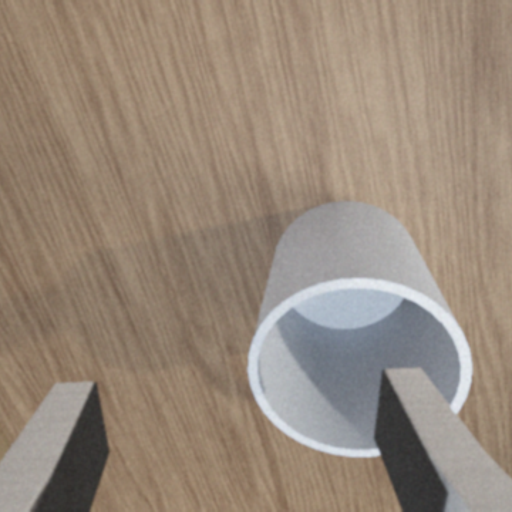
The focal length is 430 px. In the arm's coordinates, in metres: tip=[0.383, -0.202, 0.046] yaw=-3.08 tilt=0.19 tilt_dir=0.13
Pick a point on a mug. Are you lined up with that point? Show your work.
Mug: pixel (349, 327)
Where the gripper would land: (260, 337)
Offset right in the image: about 0.036 m
Offset up in the image: about -0.044 m, ignoring height (the point only appears above the landing spot because of the viewpoint)
Image right, in the arm's axes = (cos(yaw), sin(yaw)) = (cos(-3.08), sin(-3.08)) = (-0.998, -0.062)
Image up, in the arm's axes = (-sin(yaw), cos(yaw)) = (0.062, -0.998)
Move = offset right * image right + offset up * image up = 0.036 * (-0.998, -0.062) + (-0.044) * (0.062, -0.998) = (-0.039, 0.042) m
Goal = tip + move = (0.383, -0.202) + (-0.039, 0.042) = (0.344, -0.160) m
Distance to move = sqrt((-0.039)^2 + 0.042^2) = 0.057 m
Lined up (within 0.02 m)? 0.057 >= 0.02, so no
